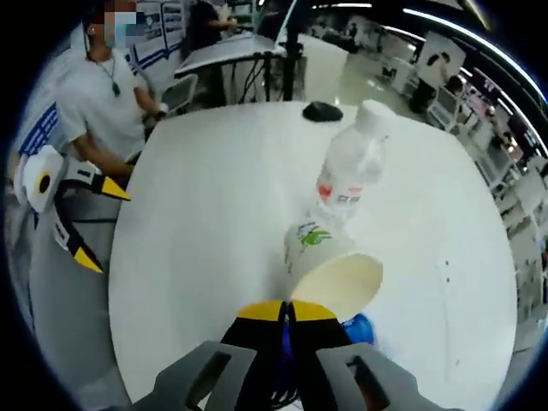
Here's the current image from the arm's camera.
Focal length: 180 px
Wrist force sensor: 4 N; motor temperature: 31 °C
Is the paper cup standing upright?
No, the paper cup is tipped over on its side.
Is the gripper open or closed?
Closed or nearly closed.
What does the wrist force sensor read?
The wrist force sensor reads 4 N.
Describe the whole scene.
A gripper with yellow and black fingertips reaches over a white table holding a tipped paper cup, a clear plastic bottle and a small dark object. A person in a white T-shirt sits to the left, near another gripper with yellow tips. Behind the table is a busy indoor workspace with more people, desks and bright ceiling lights.
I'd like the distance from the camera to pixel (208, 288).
About 0.203 m.
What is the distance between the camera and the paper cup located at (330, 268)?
About 0.099 m.
